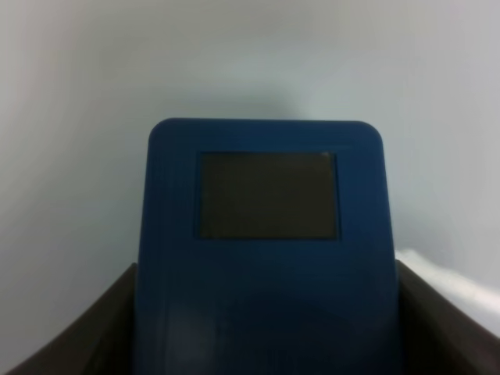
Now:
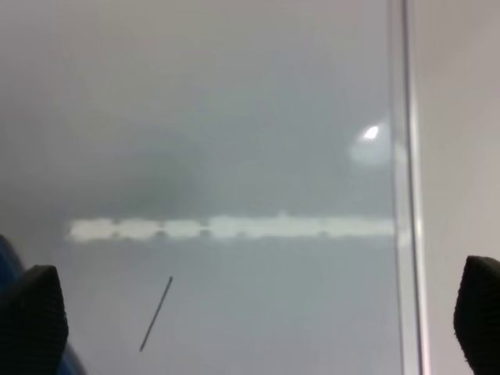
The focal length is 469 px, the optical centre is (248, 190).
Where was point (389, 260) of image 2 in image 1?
out of view
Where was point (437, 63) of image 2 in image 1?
out of view
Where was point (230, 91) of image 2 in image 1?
out of view
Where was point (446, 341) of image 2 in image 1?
out of view
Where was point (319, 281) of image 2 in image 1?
out of view
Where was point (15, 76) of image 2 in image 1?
out of view
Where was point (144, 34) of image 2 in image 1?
out of view
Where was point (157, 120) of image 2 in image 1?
out of view
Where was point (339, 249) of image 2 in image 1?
out of view
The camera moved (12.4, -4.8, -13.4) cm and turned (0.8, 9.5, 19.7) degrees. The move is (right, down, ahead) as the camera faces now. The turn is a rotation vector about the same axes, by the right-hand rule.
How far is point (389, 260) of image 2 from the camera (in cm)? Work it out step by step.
In image 1: out of view, so can't triangulate
Depth: about 29.8 cm
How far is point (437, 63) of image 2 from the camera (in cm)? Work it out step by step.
In image 1: out of view, so can't triangulate
Depth: about 33.3 cm
